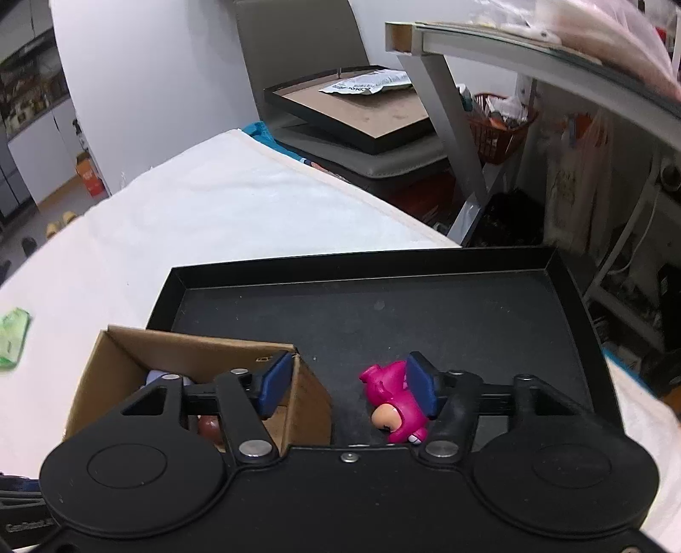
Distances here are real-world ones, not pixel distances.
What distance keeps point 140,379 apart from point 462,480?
9.53 inches

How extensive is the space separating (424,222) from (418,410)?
0.56m

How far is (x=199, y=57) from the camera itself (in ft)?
3.52

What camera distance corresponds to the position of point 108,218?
450mm

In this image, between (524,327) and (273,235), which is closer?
(524,327)

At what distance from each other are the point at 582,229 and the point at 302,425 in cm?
56.1

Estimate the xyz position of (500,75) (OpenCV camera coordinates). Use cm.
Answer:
(34.4, -46.8, 55.5)

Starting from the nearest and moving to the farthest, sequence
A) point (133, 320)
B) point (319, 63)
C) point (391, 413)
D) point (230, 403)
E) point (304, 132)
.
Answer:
point (230, 403) → point (391, 413) → point (133, 320) → point (304, 132) → point (319, 63)

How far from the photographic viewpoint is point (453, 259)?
0.28 meters

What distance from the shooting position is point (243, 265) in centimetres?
28.9

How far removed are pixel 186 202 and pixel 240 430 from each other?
0.47 metres

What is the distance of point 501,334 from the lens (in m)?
0.25

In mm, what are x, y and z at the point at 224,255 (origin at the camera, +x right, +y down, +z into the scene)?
(-144, -29, 345)

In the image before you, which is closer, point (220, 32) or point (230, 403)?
point (230, 403)

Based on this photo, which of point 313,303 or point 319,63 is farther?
point 319,63

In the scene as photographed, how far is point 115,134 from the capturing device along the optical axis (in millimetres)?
1014

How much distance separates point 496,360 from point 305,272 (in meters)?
0.19

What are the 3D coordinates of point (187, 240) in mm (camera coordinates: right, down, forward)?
(-210, -52, 373)

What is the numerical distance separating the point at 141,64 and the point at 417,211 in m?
1.33

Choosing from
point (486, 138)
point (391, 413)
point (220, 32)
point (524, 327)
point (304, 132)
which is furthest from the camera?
point (220, 32)

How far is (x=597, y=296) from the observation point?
484 millimetres

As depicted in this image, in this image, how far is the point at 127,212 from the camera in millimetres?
450

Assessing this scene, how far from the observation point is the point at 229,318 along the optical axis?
28.4 cm
